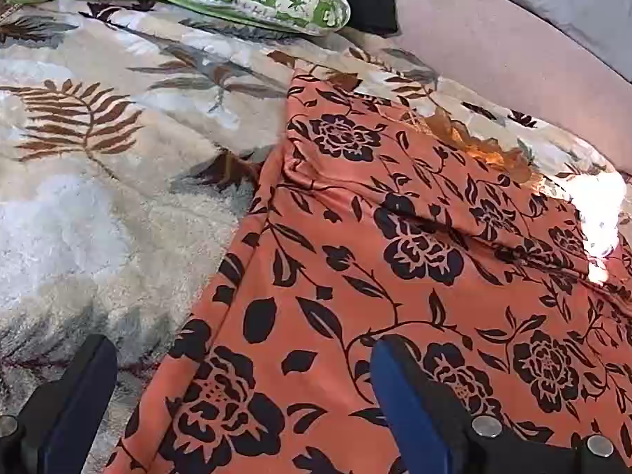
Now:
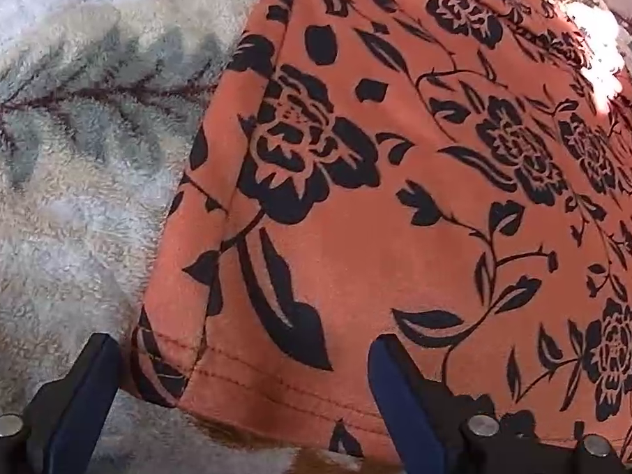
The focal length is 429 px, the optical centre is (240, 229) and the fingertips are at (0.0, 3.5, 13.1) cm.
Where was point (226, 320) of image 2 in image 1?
out of view
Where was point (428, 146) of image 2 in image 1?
[341, 411]
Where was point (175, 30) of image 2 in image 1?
[136, 309]
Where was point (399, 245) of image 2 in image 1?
out of view
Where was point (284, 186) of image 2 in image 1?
[195, 452]
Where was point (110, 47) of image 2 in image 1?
[84, 323]
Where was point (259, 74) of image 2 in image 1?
[191, 359]
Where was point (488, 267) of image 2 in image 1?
out of view
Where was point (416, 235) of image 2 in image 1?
out of view
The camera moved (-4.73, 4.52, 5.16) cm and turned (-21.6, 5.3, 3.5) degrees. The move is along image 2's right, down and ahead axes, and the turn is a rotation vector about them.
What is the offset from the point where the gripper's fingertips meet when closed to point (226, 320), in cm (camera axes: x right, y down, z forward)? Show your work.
In image 1: out of view, so can't triangulate
Depth by eye ≈ 12.0 cm
Right of the camera = (x − centre x) × depth ÷ focal length = (226 − 240) × 12.0 ÷ 429 = -0.4 cm
Down from the camera = (y − centre y) × depth ÷ focal length = (320 − 229) × 12.0 ÷ 429 = 2.5 cm
From the fingertips = (right, down, depth) − fingertips = (-0.4, 2.5, 12.0) − (0.0, 3.5, 13.1) = (-0.4, -1.0, -1.1) cm
Between the fingers? maybe
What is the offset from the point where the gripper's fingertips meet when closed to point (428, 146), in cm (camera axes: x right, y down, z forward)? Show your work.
In image 1: (341, 411)
Lens distortion: large, but it has little effect on this depth
With the camera's turn undone = (341, 411) rotated by (21.6, -5.3, -3.5) degrees = (299, 233)
Disparity in x = 299 − 428 = -129 px
Pixels from centre = 299 − 240 = 59 px
Depth = (focal length × move right − pixels from centre × move ahead) ÷ disparity = (429 × (-4.73) − 59 × 5.16) ÷ (-129) = (-2029.17 − 304.44) ÷ (-129) = -2333.61 ÷ (-129) = 18.1 cm
Right of the camera ≈ 8.6 cm
Down from the camera ≈ -3.8 cm
From the fingertips = (right, down, depth) − fingertips = (8.6, -3.8, 18.1) − (0.0, 3.5, 13.1) = (8.6, -7.3, 5.0) cm
Between the fingers? no
